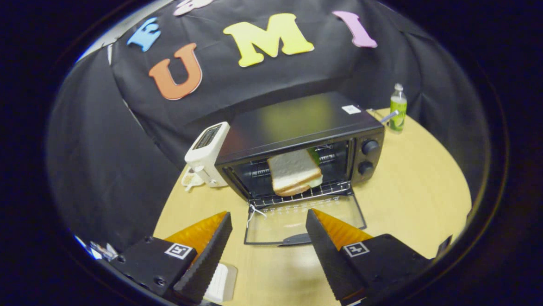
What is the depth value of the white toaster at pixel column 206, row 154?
37.8 cm
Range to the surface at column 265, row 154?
24.9 cm
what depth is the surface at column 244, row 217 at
35.8 cm
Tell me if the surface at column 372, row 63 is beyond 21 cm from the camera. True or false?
true
